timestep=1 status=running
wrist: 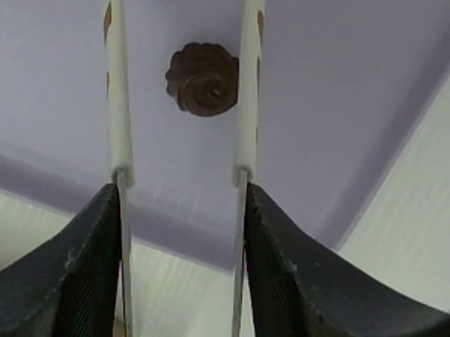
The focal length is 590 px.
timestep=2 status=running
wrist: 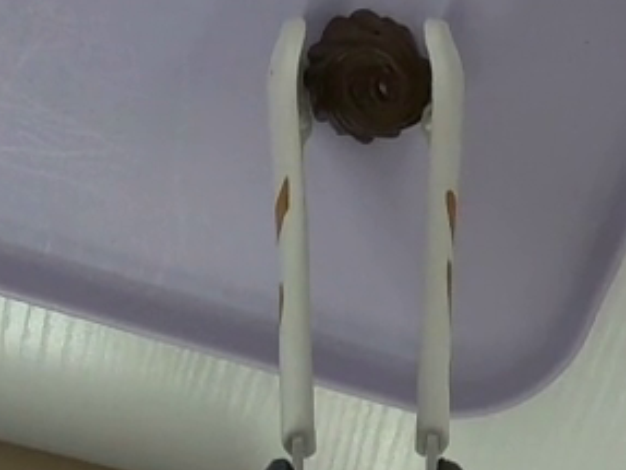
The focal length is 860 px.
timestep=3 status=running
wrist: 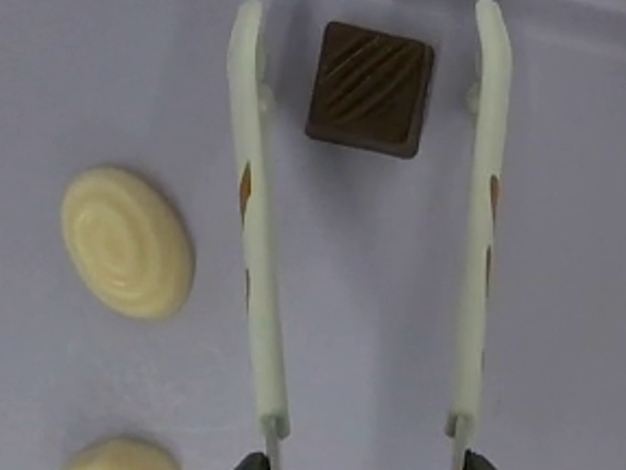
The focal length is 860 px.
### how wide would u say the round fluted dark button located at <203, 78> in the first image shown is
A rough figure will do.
Roughly 3 centimeters.

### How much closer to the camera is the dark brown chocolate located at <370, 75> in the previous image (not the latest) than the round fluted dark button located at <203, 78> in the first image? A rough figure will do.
3 centimeters.

